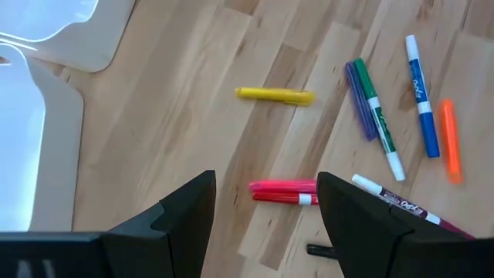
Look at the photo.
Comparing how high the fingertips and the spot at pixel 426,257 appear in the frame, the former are higher.
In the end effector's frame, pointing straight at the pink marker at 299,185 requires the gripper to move down.
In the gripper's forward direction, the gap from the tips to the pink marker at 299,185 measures 127 millimetres.
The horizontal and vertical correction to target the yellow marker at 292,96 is 36 millimetres right and 9 millimetres up.
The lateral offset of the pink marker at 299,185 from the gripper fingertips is 41 millimetres right.
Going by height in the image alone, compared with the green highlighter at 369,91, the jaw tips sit lower.
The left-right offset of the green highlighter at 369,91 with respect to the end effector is 118 millimetres right.
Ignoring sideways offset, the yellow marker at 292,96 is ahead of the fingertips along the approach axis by 172 millimetres.
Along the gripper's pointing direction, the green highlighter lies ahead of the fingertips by 171 millimetres.
